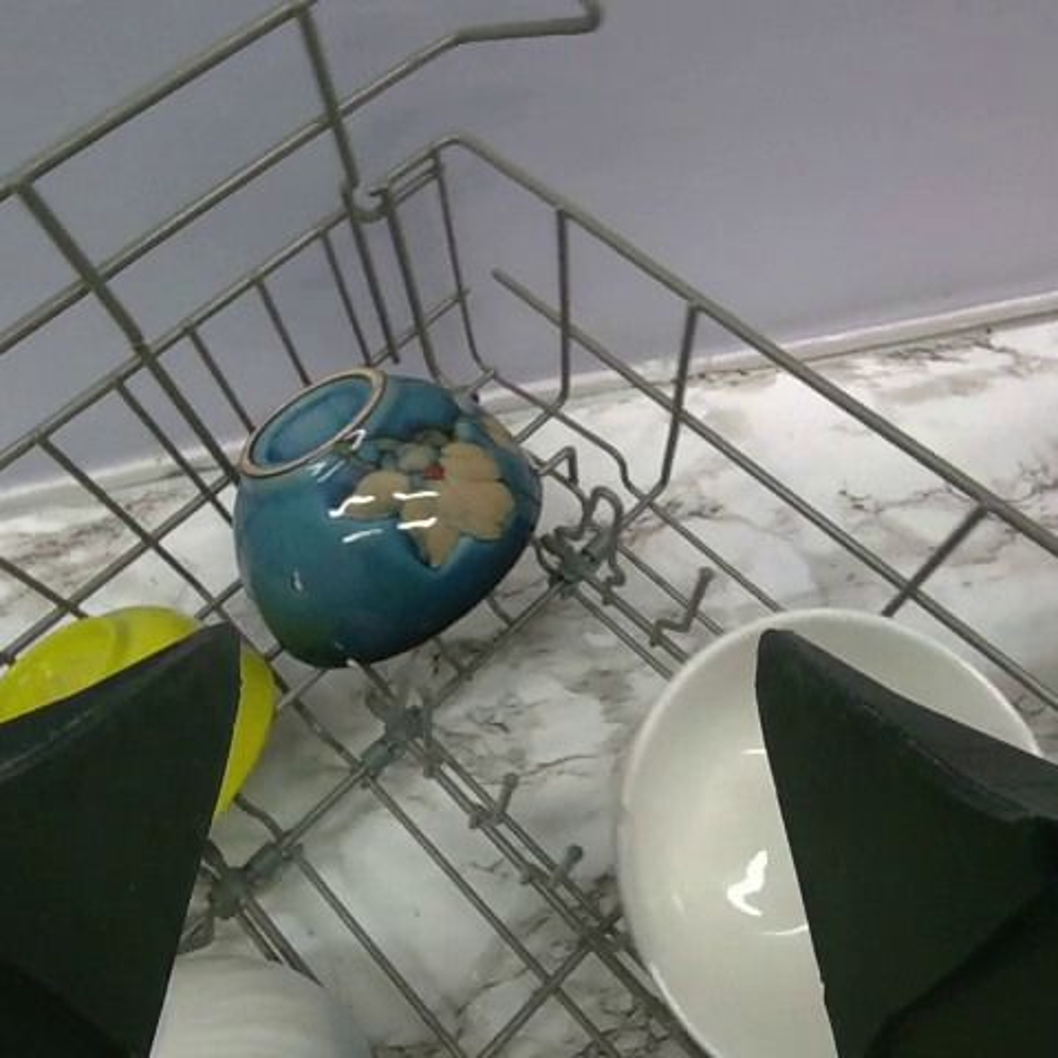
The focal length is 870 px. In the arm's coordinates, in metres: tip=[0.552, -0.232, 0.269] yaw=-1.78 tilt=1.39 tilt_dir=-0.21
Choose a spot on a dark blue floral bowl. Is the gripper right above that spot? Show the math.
Dark blue floral bowl: pixel (389, 497)
Where the gripper would land: (535, 869)
Offset right in the image ≈ -0.044 m
Offset up in the image ≈ 0.097 m
Image right, in the arm's axes = (cos(yaw), sin(yaw)) = (cos(-1.78), sin(-1.78)) = (-0.208, -0.978)
Image up, in the arm's axes = (-sin(yaw), cos(yaw)) = (0.978, -0.208)
Move = offset right · image right + offset up · image up = -0.044 · (-0.208, -0.978) + 0.097 · (0.978, -0.208) = (0.104, 0.023) m
New position = tip + move = (0.552, -0.232) + (0.104, 0.023) = (0.656, -0.209) m
Distance to move = √(0.104² + 0.023²) = 0.107 m
Lined up (within 0.02 m)? 0.107 ≥ 0.02, so no
